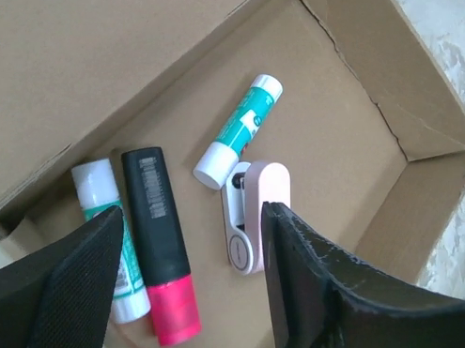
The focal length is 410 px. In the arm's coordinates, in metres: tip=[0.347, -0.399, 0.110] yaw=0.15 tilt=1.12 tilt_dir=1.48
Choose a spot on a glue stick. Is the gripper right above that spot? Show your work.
Glue stick: pixel (220, 158)
Going straight down, the gripper lands at: (139, 216)
Gap right in the picture ≈ 0.046 m
Gap up in the picture ≈ 0.035 m
Picture right, in the arm's axes = (cos(yaw), sin(yaw)) = (cos(0.15), sin(0.15)) = (0.989, 0.149)
Picture up, in the arm's axes = (-sin(yaw), cos(yaw)) = (-0.149, 0.989)
Move = gap right × picture right + gap up × picture up = 0.046 × (0.989, 0.149) + 0.035 × (-0.149, 0.989) = (0.040, 0.041) m
Target = tip + move = (0.347, -0.399) + (0.040, 0.041) = (0.387, -0.358) m
Length of the move = √(0.040² + 0.041²) = 0.057 m
Lined up (within 0.02 m)? 0.057 ≥ 0.02, so no
